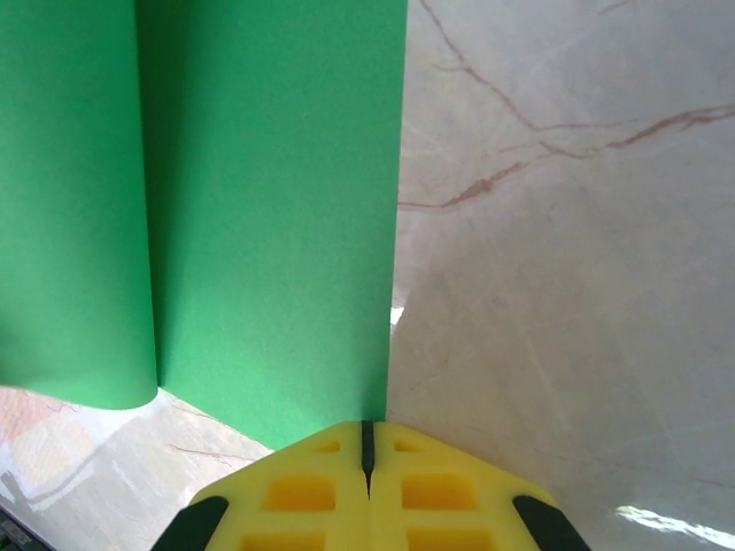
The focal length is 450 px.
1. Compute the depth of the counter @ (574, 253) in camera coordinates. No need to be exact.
2 inches.
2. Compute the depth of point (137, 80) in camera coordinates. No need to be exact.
3 inches.
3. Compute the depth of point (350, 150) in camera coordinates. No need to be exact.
3 inches.
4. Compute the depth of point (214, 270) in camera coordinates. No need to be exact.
4 inches.
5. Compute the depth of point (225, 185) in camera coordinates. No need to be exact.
3 inches.
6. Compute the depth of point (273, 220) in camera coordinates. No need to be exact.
3 inches.
